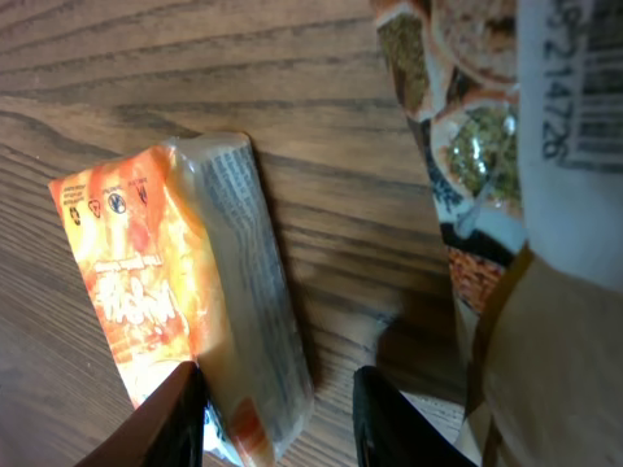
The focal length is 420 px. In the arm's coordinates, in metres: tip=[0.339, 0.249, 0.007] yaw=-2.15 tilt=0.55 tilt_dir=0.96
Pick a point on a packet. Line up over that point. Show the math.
Packet: at (161, 212)
Where the gripper would land: (288, 386)
Offset right in the picture: about -0.022 m
Offset up in the picture: about 0.042 m
Picture right, in the arm's axes = (cos(yaw), sin(yaw)) = (cos(-2.15), sin(-2.15)) = (-0.547, -0.837)
Picture up, in the arm's axes = (-sin(yaw), cos(yaw)) = (0.837, -0.547)
Move = offset right * picture right + offset up * picture up = -0.022 * (-0.547, -0.837) + 0.042 * (0.837, -0.547) = (0.047, -0.005) m
New position = tip + move = (0.339, 0.249) + (0.047, -0.005) = (0.386, 0.244) m
Length of the move = sqrt(0.047^2 + (-0.005)^2) = 0.047 m
Already lined up (within 0.02 m)? 0.047 >= 0.02, so no
